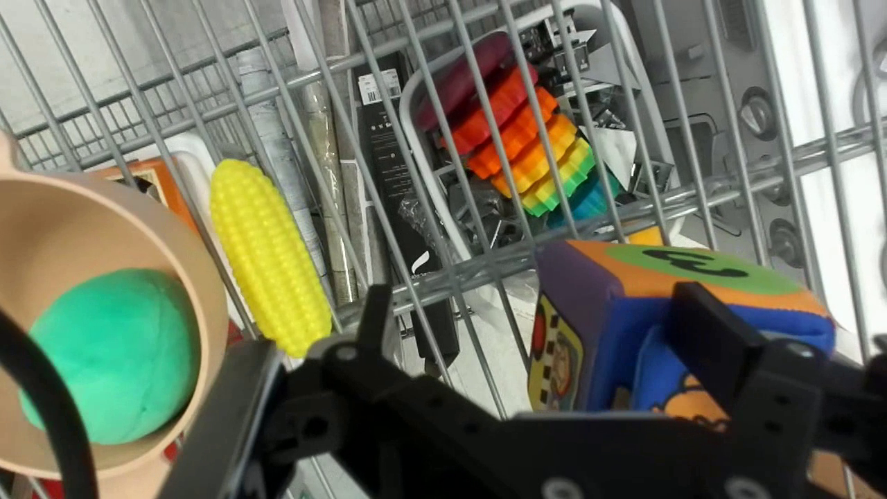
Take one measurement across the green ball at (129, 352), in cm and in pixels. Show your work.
Actual size ~ 6.2 cm
Edge pixels: (88, 280), (168, 420)
Size in the image = sqrt((168 - 88)**2 + (420 - 280)**2) = 161 px
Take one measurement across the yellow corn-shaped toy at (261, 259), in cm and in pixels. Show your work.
Actual size ~ 3.1 cm
Edge pixels: (233, 272), (303, 241)
Size in the image = sqrt((303 - 233)**2 + (272 - 241)**2) = 77 px
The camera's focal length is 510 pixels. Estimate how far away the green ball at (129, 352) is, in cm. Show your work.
Depth = focal length * actual size / size in the image = 510 * 6.2 / 161 = 19.6 cm
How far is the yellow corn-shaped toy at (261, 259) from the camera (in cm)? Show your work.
Depth = focal length * actual size / size in the image = 510 * 3.1 / 77 = 20.5 cm
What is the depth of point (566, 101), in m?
0.656
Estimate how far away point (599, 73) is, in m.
0.655
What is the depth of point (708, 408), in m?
0.158
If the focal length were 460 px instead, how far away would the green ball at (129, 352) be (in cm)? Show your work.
Depth = focal length * actual size / size in the image = 460 * 6.2 / 161 = 17.7 cm
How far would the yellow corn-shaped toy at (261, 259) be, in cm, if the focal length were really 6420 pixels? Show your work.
Depth = focal length * actual size / size in the image = 6420 * 3.1 / 77 = 258.5 cm
